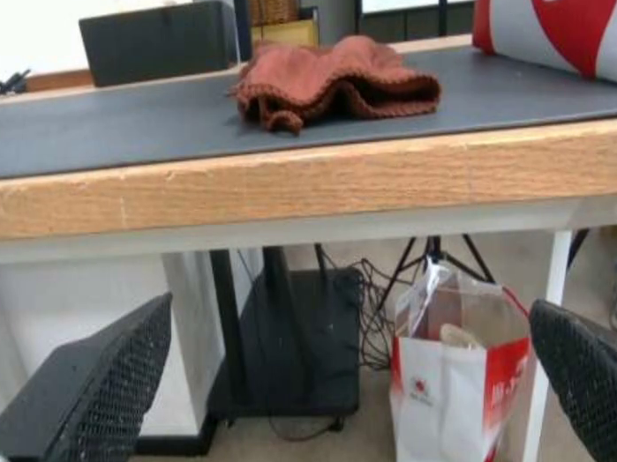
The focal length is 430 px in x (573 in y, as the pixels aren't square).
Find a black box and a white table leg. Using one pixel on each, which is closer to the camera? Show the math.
Black box: pixel (180, 40), depth ~ 66.2 cm
White table leg: pixel (528, 458), depth ~ 94.7 cm
Depths: 66.2 < 94.7
Closer: black box
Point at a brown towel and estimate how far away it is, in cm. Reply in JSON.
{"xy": [289, 86], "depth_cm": 23.7}
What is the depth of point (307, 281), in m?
1.59
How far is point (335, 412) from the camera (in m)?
1.12
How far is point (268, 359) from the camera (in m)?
1.29
